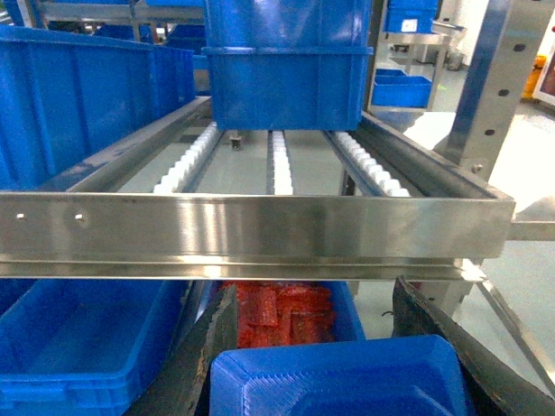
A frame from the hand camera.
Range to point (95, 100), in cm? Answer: 54.1 centimetres
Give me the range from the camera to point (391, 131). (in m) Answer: 0.707 metres
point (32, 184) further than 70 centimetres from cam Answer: No
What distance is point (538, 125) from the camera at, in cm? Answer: 101.6 centimetres
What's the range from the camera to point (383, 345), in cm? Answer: 7.0 centimetres
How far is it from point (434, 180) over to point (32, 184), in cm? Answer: 49.9 centimetres
